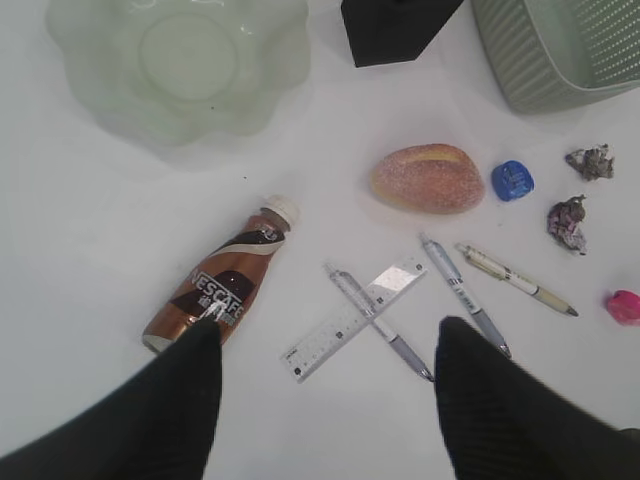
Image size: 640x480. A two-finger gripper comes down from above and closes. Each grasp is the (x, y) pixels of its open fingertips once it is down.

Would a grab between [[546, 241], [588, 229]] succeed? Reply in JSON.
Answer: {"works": true}

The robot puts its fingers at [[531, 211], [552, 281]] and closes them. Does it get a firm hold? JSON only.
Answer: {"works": false, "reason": "misses"}

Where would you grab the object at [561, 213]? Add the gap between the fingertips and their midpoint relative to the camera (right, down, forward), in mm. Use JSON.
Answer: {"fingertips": [[547, 237], [583, 223]], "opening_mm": 48, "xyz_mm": [259, 7, 526]}

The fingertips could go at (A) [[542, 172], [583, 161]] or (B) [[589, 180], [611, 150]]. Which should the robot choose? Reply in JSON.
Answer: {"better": "B", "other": "misses"}

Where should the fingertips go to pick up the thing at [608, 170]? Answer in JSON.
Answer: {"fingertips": [[580, 170], [618, 157]]}

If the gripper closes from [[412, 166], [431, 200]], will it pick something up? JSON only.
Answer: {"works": false, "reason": "too_narrow"}

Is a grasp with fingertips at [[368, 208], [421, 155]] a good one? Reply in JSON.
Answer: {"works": false, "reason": "finger_hits_object"}

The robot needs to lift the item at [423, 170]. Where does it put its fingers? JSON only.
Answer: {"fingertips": [[425, 140], [429, 223]]}

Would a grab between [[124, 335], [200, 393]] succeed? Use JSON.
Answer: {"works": false, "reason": "off_balance"}

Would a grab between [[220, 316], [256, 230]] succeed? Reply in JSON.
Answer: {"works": false, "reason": "too_narrow"}

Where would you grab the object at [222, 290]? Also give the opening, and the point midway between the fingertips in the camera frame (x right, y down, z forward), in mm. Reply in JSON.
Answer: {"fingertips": [[195, 248], [267, 302]], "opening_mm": 76, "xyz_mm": [-76, 44, 419]}

